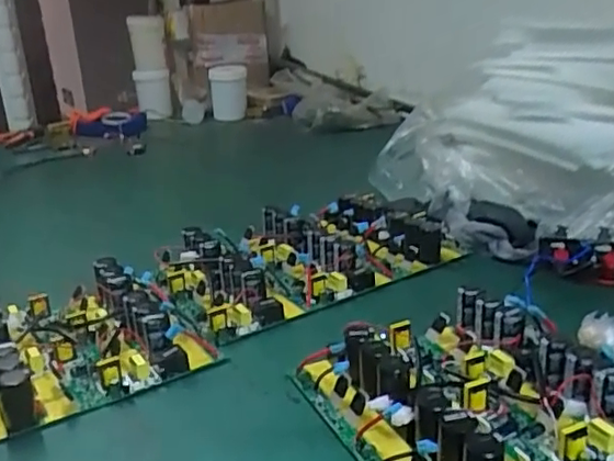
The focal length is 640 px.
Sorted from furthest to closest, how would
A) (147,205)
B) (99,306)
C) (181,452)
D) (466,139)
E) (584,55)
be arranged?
(147,205)
(466,139)
(584,55)
(99,306)
(181,452)

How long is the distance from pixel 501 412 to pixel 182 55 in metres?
1.906

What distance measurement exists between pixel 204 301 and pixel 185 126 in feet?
4.310

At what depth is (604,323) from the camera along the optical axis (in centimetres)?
69.2

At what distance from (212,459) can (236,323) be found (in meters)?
0.224

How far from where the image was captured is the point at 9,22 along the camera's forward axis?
6.244ft

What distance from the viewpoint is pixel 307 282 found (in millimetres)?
838

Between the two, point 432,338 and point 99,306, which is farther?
point 99,306

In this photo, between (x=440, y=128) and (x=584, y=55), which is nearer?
(x=584, y=55)

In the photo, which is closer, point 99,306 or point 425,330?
point 425,330

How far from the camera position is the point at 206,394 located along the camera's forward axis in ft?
2.154

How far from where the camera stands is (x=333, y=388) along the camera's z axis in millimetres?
625

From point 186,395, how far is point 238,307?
0.138 m

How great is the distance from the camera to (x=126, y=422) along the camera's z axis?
0.616 meters

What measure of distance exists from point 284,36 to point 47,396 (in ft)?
6.287

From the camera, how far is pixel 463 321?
72.5 cm

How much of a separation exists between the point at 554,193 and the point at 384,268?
31.4 cm

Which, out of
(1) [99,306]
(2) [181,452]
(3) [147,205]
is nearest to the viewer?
(2) [181,452]

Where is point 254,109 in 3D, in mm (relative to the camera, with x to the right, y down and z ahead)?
(-167, -387, 2047)

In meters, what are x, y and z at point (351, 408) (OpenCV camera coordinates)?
(0.041, 0.164, 0.593)

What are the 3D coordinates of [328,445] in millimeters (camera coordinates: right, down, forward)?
(19, 190, 570)

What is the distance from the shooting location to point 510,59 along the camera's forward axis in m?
1.111

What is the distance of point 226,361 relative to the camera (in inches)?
27.74
